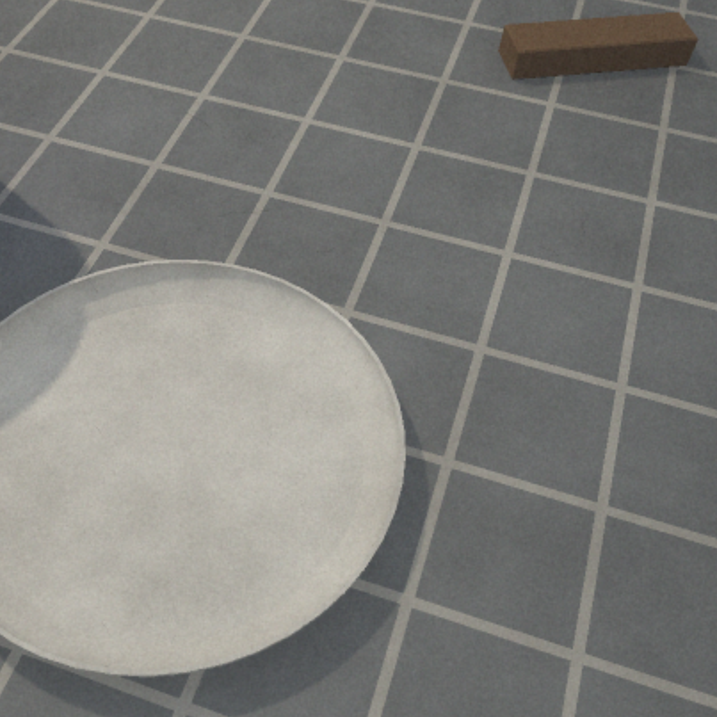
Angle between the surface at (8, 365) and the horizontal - 26 degrees
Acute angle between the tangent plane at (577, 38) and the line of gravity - 88 degrees
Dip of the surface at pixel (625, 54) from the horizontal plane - 89 degrees
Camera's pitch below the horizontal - 52 degrees
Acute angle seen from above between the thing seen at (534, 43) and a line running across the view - 11 degrees
